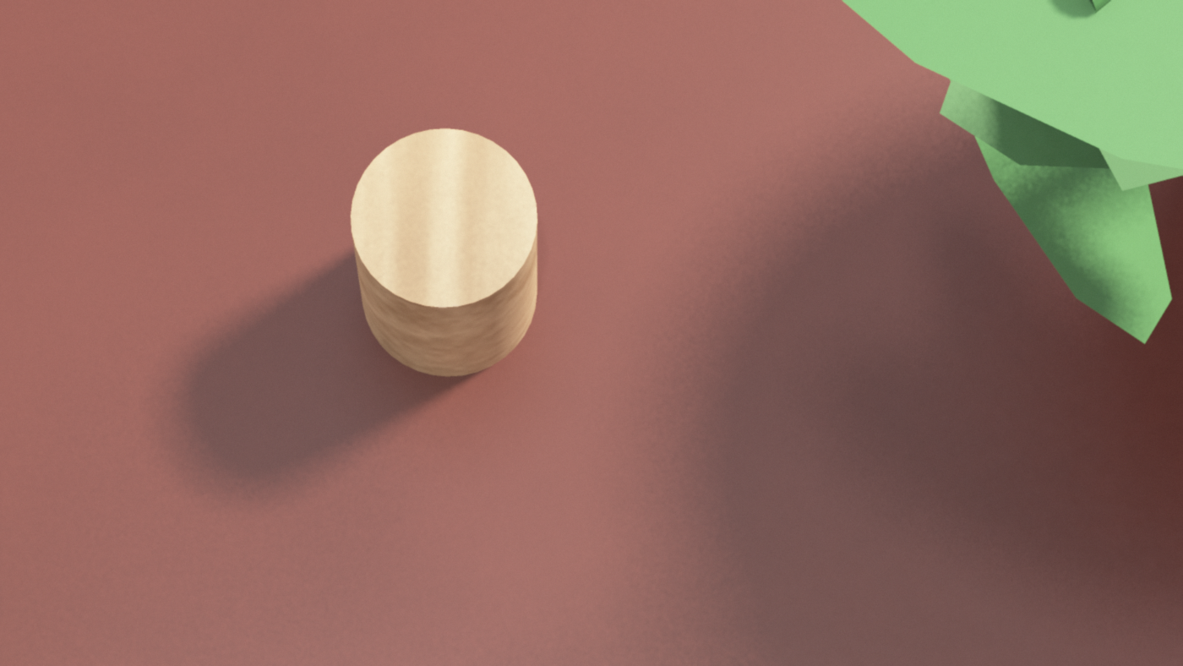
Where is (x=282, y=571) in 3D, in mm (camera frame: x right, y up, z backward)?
(-46, -36, -610)

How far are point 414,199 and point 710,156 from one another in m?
0.062

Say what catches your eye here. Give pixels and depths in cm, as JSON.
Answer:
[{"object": "cylinder", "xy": [446, 251], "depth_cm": 58.2}]

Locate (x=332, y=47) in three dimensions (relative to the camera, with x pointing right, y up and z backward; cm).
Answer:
(-4.0, 4.4, -63.2)

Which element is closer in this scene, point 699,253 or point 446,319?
point 446,319

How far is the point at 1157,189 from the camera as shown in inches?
24.70

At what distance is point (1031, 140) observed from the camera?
33.4 centimetres

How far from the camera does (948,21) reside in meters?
0.287

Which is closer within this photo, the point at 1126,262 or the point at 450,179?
the point at 1126,262

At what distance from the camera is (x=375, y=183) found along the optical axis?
23.02 inches

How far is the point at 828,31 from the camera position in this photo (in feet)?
2.078

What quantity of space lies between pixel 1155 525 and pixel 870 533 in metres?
0.043

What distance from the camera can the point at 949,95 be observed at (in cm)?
33.4

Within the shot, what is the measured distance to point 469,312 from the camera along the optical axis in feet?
1.918

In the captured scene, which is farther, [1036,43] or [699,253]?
[699,253]

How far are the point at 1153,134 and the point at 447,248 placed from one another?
303mm

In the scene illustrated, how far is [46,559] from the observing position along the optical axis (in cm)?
61.0

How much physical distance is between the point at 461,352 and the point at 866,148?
7.3 centimetres
